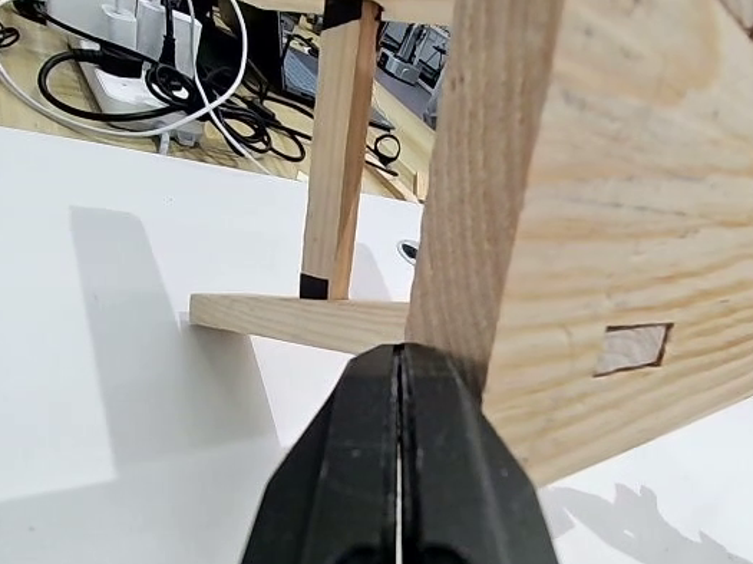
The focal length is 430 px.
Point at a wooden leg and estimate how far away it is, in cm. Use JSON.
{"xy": [352, 20], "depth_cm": 17.7}
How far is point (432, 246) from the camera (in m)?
0.09
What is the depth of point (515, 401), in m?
0.09
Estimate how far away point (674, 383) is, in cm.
12.8
